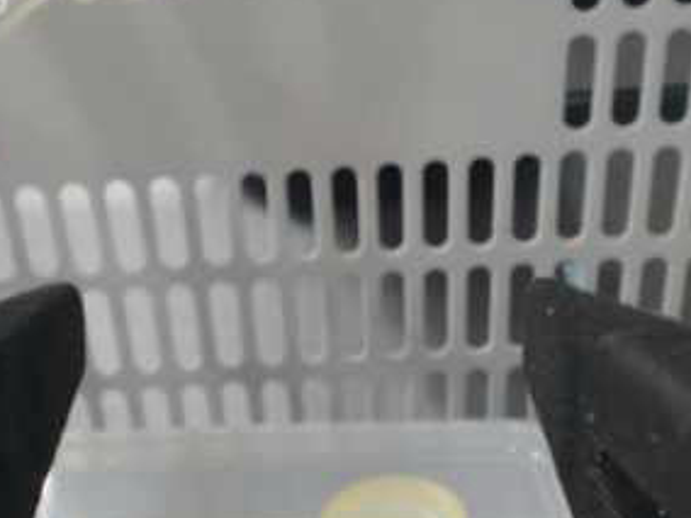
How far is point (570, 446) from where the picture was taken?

Around 142mm

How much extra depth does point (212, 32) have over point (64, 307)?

Around 255mm

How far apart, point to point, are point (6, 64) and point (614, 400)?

Around 305mm

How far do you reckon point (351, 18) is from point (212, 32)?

Around 36mm

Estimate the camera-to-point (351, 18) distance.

Around 404mm

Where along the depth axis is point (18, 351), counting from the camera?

Around 132mm

